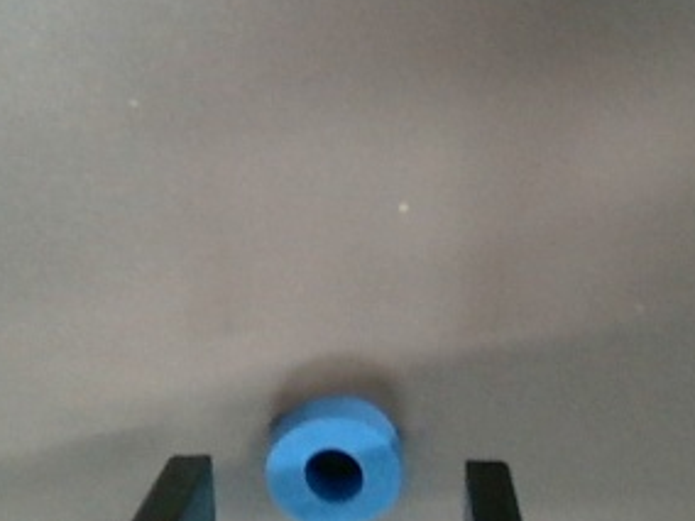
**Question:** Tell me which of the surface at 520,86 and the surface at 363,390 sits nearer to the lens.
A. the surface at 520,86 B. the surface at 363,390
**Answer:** A. the surface at 520,86

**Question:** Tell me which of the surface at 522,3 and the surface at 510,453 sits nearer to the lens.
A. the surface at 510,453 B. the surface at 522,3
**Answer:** B. the surface at 522,3

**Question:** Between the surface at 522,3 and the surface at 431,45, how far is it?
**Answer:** 0.016 metres

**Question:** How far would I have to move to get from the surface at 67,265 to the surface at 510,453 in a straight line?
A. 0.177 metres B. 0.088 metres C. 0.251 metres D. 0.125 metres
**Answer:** B. 0.088 metres

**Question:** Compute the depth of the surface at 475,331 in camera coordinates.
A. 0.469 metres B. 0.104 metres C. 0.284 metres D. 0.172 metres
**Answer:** D. 0.172 metres

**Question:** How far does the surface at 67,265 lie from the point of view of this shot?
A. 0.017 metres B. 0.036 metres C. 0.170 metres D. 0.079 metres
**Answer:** C. 0.170 metres

